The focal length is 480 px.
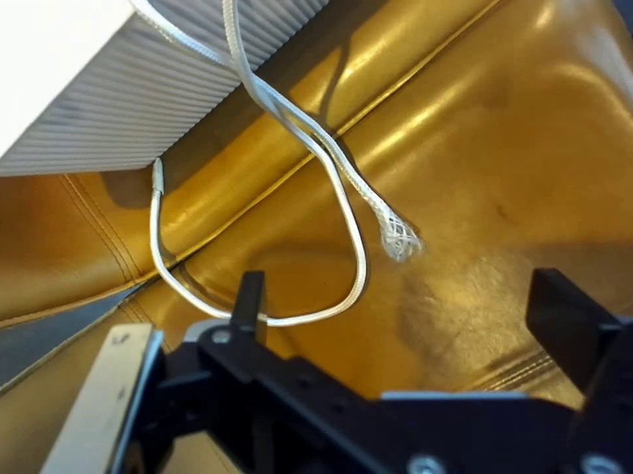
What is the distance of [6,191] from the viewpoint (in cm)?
35.4

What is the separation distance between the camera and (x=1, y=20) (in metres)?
0.368

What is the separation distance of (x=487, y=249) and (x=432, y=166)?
2.76 inches

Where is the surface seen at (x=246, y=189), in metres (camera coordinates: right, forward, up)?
(-0.054, 0.372, 0.037)

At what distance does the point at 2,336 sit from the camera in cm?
31.5

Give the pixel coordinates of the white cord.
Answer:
[361,263]

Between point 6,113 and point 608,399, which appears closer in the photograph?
point 608,399

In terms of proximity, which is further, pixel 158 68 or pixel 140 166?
pixel 140 166

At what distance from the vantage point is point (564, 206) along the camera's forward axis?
1.070 ft

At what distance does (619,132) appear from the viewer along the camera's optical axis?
12.37 inches

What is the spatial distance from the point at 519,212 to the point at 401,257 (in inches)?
3.39

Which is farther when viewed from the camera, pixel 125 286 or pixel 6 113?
pixel 125 286

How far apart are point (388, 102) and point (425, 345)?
17.8cm

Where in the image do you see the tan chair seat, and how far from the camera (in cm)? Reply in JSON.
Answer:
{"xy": [550, 164], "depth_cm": 32.5}

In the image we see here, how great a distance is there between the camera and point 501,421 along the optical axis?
0.088m

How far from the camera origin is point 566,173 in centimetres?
32.4

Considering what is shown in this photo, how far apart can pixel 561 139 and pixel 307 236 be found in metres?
0.187

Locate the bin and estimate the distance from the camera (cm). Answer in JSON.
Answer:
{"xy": [9, 79], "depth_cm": 24.3}

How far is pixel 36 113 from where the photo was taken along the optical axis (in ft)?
0.783

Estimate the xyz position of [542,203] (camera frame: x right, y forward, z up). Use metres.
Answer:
(0.153, 0.329, 0.023)
